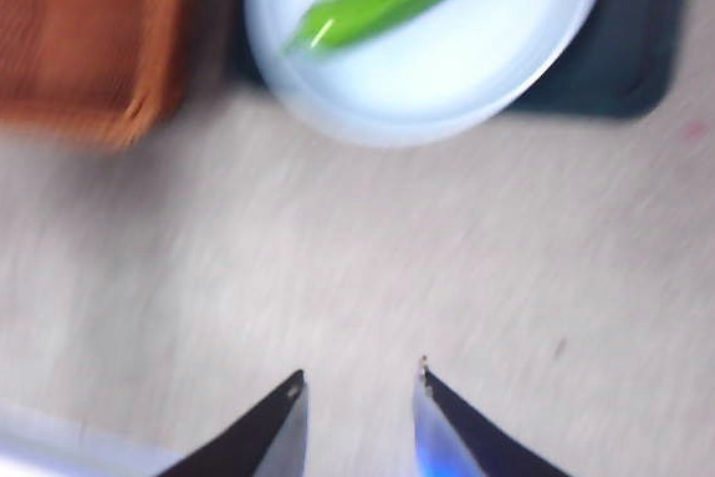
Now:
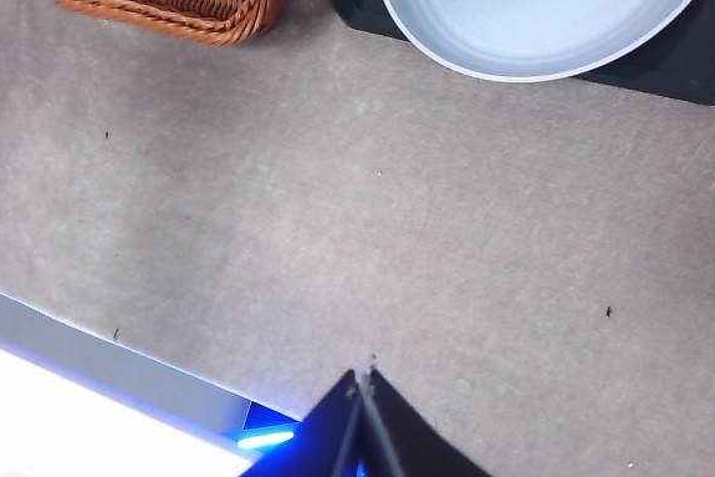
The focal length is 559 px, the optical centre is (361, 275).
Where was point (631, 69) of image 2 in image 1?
[540, 95]
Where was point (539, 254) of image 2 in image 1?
[482, 298]
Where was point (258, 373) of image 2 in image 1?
hidden
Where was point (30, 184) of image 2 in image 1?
out of view
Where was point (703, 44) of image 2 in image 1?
[608, 57]
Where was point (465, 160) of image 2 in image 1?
[393, 211]
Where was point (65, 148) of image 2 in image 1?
[0, 256]
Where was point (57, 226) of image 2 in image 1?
[6, 335]
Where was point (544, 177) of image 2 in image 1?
[473, 218]
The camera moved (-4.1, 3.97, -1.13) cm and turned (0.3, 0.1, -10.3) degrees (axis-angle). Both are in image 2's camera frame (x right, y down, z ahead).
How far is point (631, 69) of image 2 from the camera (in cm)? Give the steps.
Same point in image 1: (540, 95)
Lens distortion: small
With the camera's turn undone = (540, 95) rotated by (-0.3, -0.1, 10.3) degrees = (568, 133)
Disparity in y = 133 - 69 = 64 px
Pixels from centre = 133 - 275 = -142 px
Depth = (focal length * move down - pixels from centre * move ahead) / disparity = (559 * 3.97 - (-142) * (-1.13)) / 64 = (2219.23 - 160.46) / 64 = 2058.77 / 64 = 32.2 cm
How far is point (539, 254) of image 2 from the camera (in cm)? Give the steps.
Same point in image 1: (482, 298)
Lens distortion: small
With the camera's turn undone = (482, 298) rotated by (-0.3, -0.1, 10.3) degrees = (475, 322)
Disparity in y = 322 - 254 = 68 px
Pixels from centre = 322 - 275 = 47 px
Depth = (focal length * move down - pixels from centre * move ahead) / disparity = (559 * 3.97 - 47 * (-1.13)) / 68 = (2219.23 - (-53.11)) / 68 = 2272.34 / 68 = 33.4 cm
